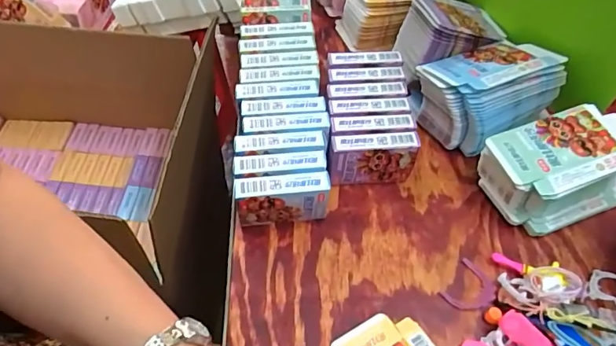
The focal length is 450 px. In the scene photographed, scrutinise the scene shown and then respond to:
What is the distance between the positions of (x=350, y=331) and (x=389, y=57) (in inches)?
12.45

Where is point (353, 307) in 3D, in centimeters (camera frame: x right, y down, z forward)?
(4.4, 12.9, 43.5)

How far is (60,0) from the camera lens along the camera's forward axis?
769 millimetres

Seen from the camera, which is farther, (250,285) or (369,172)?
(369,172)

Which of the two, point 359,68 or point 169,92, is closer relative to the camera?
point 359,68

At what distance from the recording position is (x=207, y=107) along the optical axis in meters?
0.889

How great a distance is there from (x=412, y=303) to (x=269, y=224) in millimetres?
166

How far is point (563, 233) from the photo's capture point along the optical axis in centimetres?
49.4

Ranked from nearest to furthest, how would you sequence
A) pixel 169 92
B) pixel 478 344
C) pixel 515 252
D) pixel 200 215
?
pixel 478 344 < pixel 515 252 < pixel 169 92 < pixel 200 215

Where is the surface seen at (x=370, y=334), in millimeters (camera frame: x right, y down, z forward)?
(58, 150, 418)

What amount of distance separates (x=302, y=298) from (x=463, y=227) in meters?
0.193

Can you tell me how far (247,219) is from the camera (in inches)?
18.25

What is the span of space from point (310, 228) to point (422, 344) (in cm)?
15.8

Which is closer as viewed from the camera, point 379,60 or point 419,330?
point 419,330

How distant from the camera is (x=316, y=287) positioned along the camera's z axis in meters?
0.445

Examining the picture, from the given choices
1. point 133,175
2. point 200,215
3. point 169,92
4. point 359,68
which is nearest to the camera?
point 359,68

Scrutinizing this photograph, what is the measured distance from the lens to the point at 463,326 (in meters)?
0.433

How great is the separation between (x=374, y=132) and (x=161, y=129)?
0.497 metres

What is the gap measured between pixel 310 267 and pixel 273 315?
0.197 feet

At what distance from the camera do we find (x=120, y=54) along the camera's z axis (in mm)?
638

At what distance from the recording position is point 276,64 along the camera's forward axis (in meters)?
0.529

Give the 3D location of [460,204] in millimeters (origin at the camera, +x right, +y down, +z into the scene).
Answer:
(173, 35, 509)

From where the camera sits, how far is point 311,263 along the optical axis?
0.459 metres
